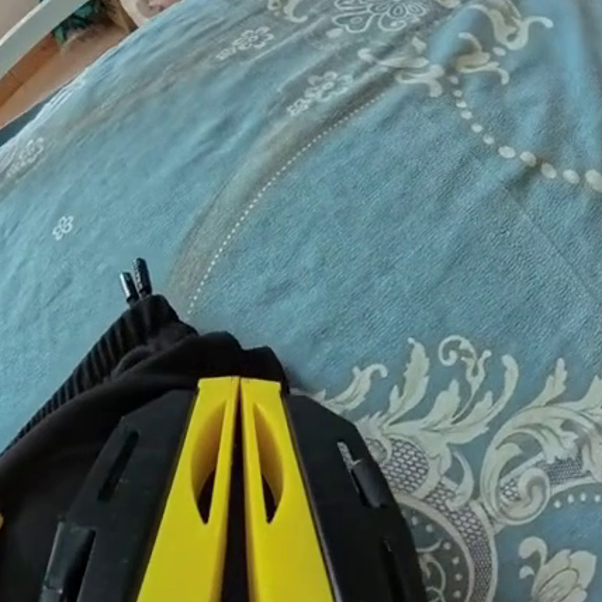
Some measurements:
straight-line distance point 542,567 to the blue patterned cover at 540,172 = 23.1 cm
straight-line distance point 583,290 to point 7,417 = 43.1 cm
straight-line distance point 283,203 to point 26,363 = 25.0 cm
straight-line distance point 447,175 to point 232,241 = 15.0 cm
depth reading for point 583,290 = 20.2 cm
point 232,241 distance from viewpoint = 27.4 cm
viewer distance to the blue patterned cover at 540,172 = 23.4 cm
